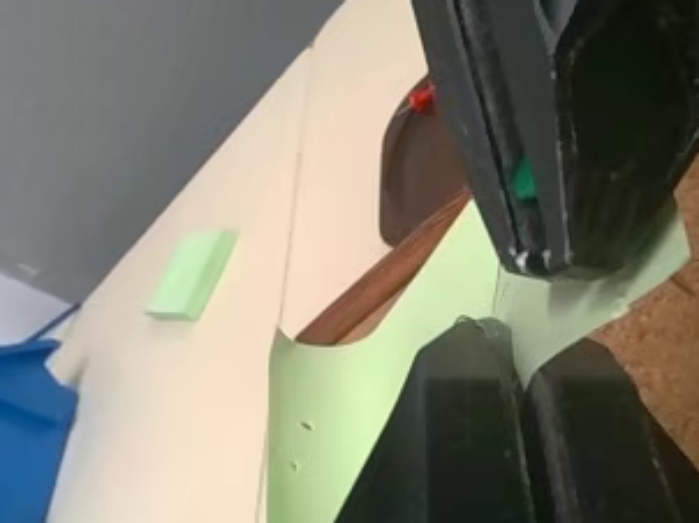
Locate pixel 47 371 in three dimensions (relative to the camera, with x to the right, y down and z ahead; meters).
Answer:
(-0.194, 0.072, 0.604)

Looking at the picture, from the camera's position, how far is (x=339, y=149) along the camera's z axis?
442 millimetres

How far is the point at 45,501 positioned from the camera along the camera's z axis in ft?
1.80

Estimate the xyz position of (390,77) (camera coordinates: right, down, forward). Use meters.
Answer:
(0.020, -0.087, 0.431)

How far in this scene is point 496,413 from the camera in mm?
77

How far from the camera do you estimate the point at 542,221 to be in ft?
0.25

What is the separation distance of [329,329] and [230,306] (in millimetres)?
156

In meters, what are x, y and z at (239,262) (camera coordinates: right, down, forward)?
(-0.057, 0.001, 0.486)

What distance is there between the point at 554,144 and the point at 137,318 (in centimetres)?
54.5

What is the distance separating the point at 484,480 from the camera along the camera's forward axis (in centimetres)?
6.8

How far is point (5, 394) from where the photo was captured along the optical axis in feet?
1.86

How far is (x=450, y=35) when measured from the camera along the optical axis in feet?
0.26

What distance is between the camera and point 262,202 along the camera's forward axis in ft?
1.65

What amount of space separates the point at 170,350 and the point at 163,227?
17.6 cm

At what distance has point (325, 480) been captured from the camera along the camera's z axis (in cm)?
13.2

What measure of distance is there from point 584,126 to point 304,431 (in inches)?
3.21

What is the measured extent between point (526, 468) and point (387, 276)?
233 mm
